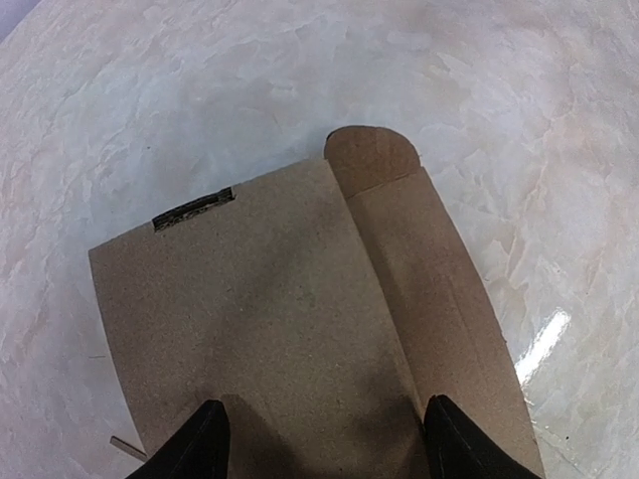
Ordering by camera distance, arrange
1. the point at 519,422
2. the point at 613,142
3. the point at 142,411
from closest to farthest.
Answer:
the point at 142,411, the point at 519,422, the point at 613,142

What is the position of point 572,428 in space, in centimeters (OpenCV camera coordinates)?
(12.6, 9.4, 12.8)

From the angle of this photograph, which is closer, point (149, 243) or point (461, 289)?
point (149, 243)

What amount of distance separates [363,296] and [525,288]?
9.4 centimetres

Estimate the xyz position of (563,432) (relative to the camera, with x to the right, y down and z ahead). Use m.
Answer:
(0.121, 0.095, 0.129)

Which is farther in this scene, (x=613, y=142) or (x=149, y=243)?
(x=613, y=142)

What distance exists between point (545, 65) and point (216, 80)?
0.651ft

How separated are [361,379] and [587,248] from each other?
0.456 ft

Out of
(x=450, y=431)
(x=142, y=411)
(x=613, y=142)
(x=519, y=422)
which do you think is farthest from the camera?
(x=613, y=142)

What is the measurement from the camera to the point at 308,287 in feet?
0.34

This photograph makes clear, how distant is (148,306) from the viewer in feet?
0.34

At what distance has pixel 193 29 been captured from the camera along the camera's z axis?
19.5 centimetres

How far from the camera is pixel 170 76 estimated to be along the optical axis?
188mm

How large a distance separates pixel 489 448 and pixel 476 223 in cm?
11.2

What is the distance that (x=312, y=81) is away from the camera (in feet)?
0.58

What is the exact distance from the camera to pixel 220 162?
0.563 ft

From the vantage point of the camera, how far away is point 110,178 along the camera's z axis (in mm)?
177

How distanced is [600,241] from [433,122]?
11.0 cm

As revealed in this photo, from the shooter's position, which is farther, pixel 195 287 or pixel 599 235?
pixel 599 235

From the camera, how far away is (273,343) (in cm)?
10.0

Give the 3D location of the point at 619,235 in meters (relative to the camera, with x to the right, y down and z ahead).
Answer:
(0.163, -0.002, 0.145)

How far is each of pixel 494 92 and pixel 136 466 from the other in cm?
27.8

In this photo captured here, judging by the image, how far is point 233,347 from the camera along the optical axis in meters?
0.10
